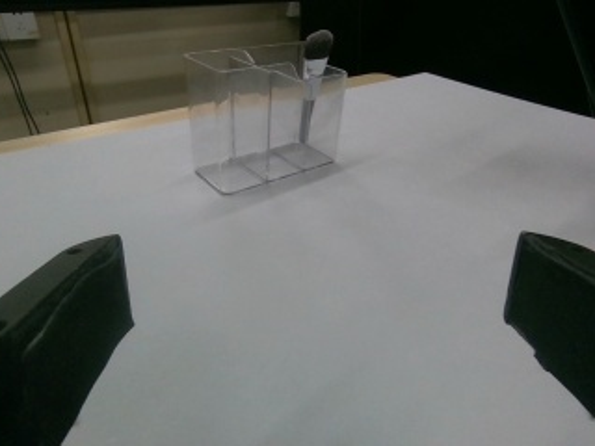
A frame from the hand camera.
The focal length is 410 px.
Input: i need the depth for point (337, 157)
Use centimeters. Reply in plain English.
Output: Estimated at 40.5 cm.
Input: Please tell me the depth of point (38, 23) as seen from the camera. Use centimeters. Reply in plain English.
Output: Looks like 117.0 cm.
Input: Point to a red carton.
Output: I don't see any red carton in this image.
